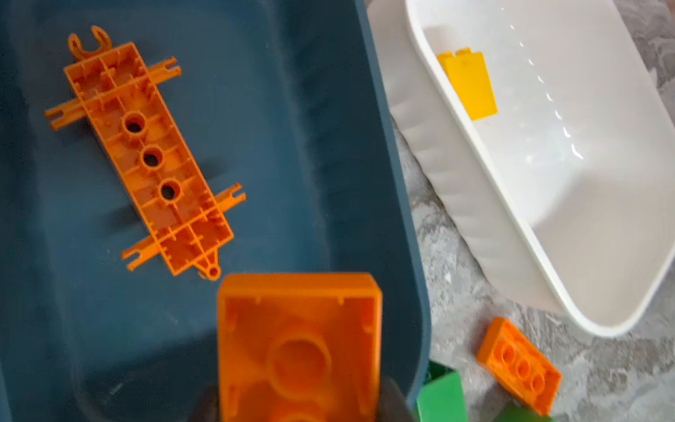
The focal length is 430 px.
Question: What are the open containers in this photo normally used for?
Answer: Holding or storing things

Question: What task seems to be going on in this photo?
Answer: Toy building pieces appear to be getting picked up and sorted into containers.

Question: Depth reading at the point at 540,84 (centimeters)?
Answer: 34.4

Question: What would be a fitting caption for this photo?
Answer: Colourful plastic toy pieces in and around two open containers, seen from above.

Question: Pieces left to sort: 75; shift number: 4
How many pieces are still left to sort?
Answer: 75 pieces

